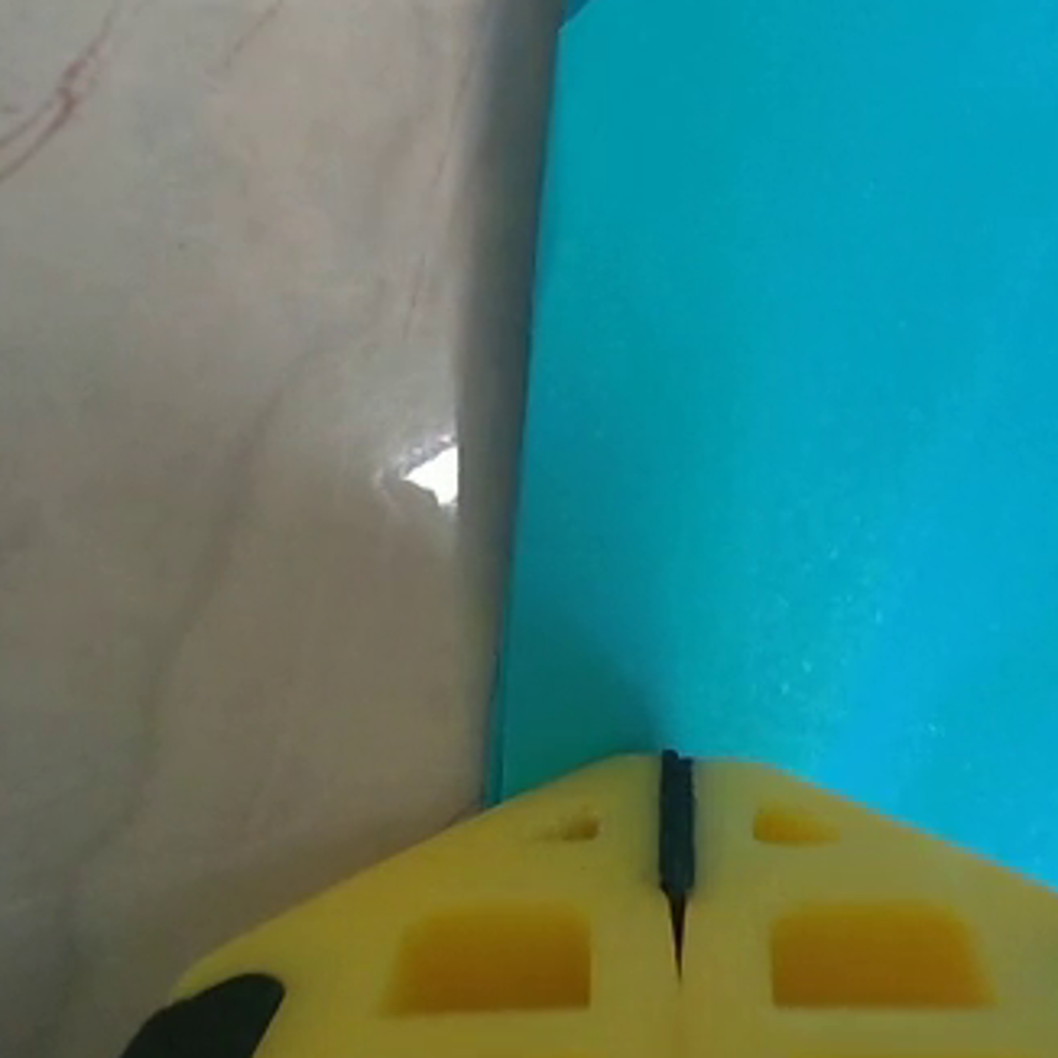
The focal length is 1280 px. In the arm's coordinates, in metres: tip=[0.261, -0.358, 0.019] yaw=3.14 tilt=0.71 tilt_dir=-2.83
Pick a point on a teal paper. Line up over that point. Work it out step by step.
Teal paper: at (926, 296)
Going straight down, the gripper lands at: (649, 813)
Error right in the picture ≈ 0.025 m
Error up in the picture ≈ 0.036 m
Picture right, in the arm's axes = (cos(yaw), sin(yaw)) = (cos(3.14), sin(3.14)) = (-1.000, 0.002)
Picture up, in the arm's axes = (-sin(yaw), cos(yaw)) = (-0.002, -1.000)
Move = error right · picture right + error up · picture up = 0.025 · (-1.000, 0.002) + 0.036 · (-0.002, -1.000) = (-0.025, -0.036) m
Target = tip + move = (0.261, -0.358) + (-0.025, -0.036) = (0.236, -0.394) m
Distance to move = √((-0.025)² + (-0.036)²) = 0.044 m
Lined up already (within 0.02 m)? 0.044 ≥ 0.02, so no
